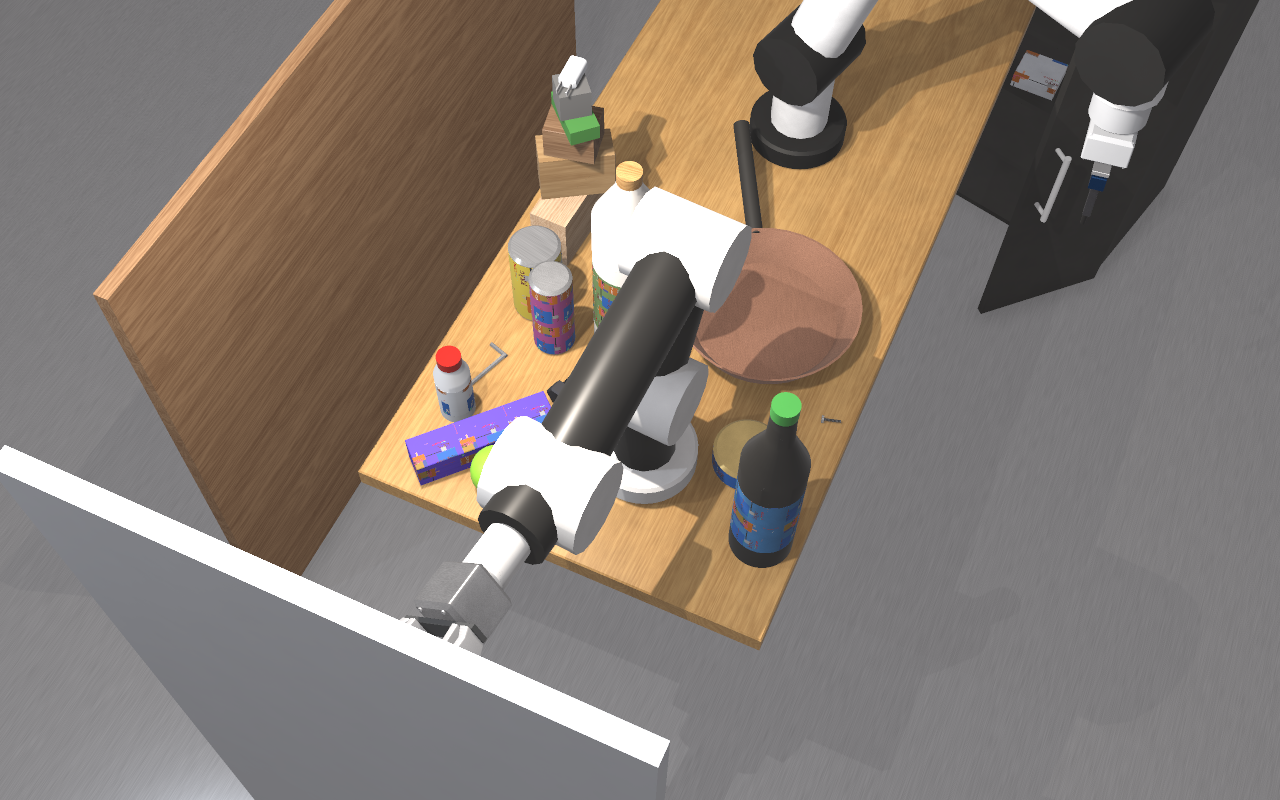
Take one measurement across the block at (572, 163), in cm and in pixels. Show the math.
Physical size ≈ 9.6 cm
Edges: (538, 167), (614, 160)
Size in the image = √((614 − 538)² + (167 − 160)²) = 76 px
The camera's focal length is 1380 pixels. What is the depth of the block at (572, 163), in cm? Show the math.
Depth = focal length × physical size / size in the image = 1380 × 9.6 / 76 = 174.3 cm
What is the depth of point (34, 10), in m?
3.066
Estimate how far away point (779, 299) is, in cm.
180.9
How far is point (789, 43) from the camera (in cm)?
176.2
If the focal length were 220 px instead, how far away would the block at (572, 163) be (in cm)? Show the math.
Depth = focal length × physical size / size in the image = 220 × 9.6 / 76 = 27.8 cm
